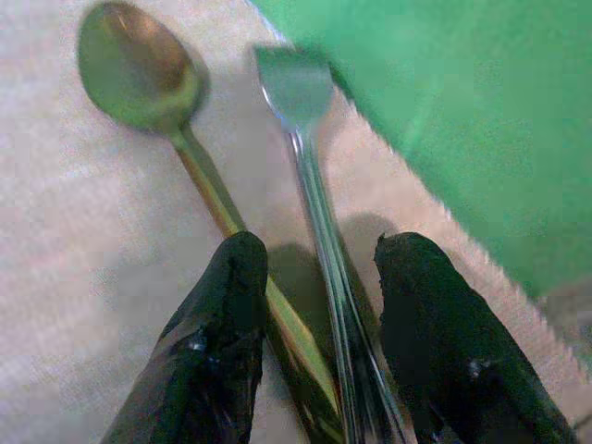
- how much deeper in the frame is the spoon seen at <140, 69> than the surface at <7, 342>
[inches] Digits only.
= 1.1
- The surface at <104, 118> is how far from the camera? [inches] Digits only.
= 5.2
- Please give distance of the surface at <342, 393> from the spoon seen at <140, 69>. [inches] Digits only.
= 4.6
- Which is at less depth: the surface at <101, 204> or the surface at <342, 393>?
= surface at <342, 393>
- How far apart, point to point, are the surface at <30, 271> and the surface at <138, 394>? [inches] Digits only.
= 2.8
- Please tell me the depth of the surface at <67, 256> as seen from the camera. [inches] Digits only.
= 4.3
